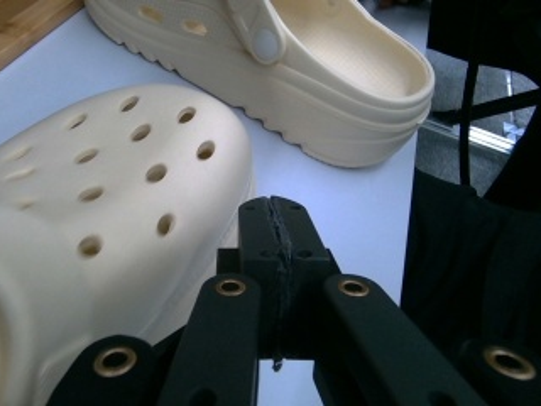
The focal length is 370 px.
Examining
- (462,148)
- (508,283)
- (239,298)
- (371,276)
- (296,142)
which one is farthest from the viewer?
(462,148)

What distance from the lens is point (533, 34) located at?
0.314m

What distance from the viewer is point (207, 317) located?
6.3 centimetres

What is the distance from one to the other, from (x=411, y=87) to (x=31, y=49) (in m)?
0.253

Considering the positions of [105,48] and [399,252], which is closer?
[399,252]

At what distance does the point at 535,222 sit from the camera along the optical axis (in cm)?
32.9

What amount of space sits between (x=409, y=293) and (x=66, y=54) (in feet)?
1.011

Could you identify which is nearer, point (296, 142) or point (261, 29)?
point (261, 29)

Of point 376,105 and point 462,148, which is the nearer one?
point 376,105

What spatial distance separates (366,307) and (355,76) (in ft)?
0.666

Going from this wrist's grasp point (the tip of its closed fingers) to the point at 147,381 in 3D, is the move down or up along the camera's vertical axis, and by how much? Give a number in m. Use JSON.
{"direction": "down", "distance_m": 0.018}

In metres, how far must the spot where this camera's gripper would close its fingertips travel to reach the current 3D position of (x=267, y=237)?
0.024

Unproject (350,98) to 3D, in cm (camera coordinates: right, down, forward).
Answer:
(4.2, -5.5, 19.9)

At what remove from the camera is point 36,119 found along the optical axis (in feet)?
0.685

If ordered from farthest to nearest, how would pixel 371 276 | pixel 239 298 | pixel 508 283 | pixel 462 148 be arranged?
pixel 462 148 > pixel 508 283 > pixel 371 276 > pixel 239 298

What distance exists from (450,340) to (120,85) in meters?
0.293

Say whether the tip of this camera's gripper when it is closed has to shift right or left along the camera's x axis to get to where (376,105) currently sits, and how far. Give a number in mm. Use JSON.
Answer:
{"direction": "right", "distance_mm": 56}

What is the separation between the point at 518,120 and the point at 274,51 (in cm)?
152.6

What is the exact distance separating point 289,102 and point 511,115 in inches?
59.41

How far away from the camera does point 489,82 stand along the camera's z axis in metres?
1.483

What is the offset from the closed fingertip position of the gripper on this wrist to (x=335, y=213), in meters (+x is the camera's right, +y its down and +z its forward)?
(0.038, -0.001, 0.102)

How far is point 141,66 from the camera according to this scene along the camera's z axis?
25.2cm

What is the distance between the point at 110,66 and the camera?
0.246 metres

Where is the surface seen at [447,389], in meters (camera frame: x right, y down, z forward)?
(0.023, 0.025, 0.050)

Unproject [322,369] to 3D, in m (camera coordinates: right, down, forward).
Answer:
(0.011, 0.035, 0.077)

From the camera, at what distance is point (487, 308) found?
0.272 meters

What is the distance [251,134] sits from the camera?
23.7 centimetres
